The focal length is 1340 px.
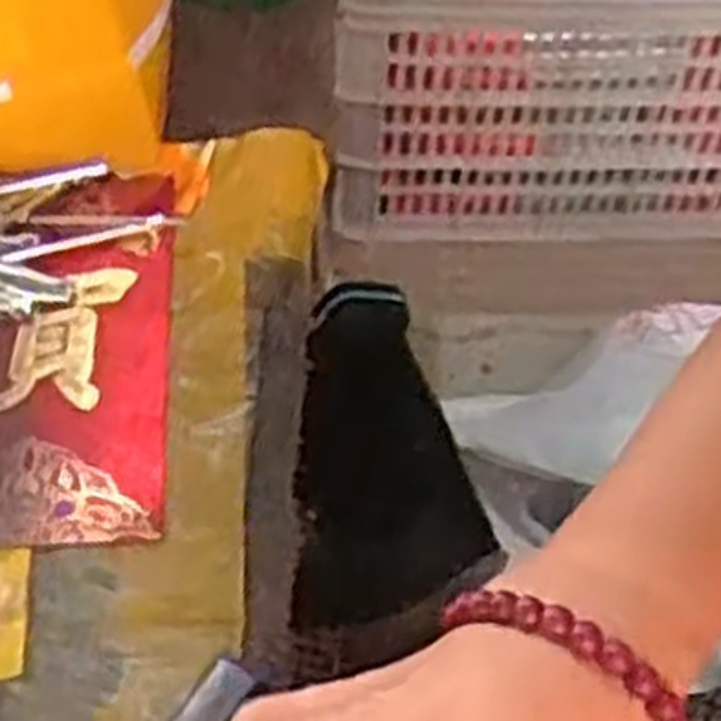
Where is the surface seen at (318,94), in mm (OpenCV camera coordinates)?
(-18, -114, 577)

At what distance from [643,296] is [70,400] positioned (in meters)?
0.99

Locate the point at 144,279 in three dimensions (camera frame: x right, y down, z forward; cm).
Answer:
(-7.9, -3.0, 49.4)

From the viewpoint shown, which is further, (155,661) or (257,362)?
(257,362)

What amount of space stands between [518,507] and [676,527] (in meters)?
0.68

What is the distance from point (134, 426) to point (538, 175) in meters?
0.88

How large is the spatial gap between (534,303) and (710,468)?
3.374ft

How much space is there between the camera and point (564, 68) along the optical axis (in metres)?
1.19

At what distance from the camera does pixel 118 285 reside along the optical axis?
491 mm

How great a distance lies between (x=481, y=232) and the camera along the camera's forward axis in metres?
1.30

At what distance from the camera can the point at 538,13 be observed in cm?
112.7

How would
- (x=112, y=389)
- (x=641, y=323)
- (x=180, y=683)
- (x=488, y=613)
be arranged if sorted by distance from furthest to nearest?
1. (x=641, y=323)
2. (x=112, y=389)
3. (x=180, y=683)
4. (x=488, y=613)

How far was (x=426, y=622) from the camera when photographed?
0.75 meters

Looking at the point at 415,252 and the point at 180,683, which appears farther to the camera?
the point at 415,252

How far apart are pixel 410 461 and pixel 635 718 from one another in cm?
55.4

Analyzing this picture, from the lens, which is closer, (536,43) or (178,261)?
(178,261)

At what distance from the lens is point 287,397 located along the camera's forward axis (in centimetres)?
46.7

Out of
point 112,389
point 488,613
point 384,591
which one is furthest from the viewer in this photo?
point 384,591

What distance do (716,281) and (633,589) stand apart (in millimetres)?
1089

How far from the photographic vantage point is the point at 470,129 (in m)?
1.24

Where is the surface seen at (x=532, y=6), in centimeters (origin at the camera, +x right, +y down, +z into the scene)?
(14.4, -29.6, 112.0)

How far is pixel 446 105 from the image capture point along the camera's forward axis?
1214 millimetres

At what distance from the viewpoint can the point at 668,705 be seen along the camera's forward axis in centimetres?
29.8
